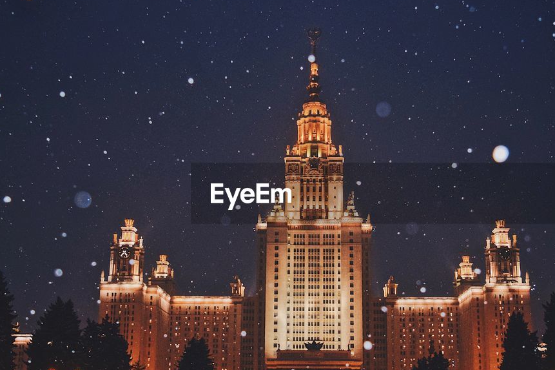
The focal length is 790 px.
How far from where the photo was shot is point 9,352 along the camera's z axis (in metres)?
71.1

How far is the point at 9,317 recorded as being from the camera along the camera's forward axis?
71849 mm

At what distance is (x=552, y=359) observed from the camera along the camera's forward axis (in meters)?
73.7

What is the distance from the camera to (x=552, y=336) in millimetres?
75916

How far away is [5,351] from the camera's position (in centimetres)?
7082

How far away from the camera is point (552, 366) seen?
73.4 meters
